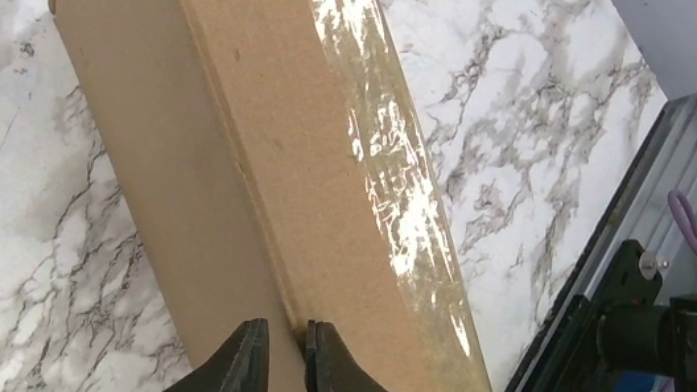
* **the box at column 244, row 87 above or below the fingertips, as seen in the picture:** above
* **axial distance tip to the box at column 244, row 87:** 5.1 centimetres
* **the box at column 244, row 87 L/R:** left
